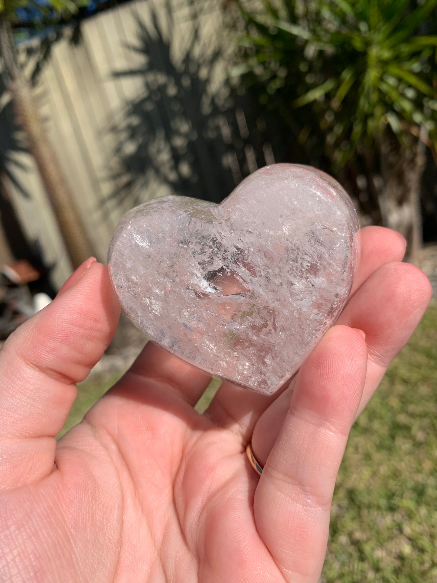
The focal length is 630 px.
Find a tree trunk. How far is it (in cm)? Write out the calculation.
Pixel: (403, 191)
Edge pixels: (396, 137), (409, 260)
Size in the image = √((409 − 396)² + (260 − 137)²) = 124 px
Real size ≈ 75.0 cm
Distance from the camera = focal length × real size / size in the image = 630 × 75.0 / 124 = 381.0 cm
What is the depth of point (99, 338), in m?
1.73
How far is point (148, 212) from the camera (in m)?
1.75
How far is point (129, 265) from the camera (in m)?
1.71
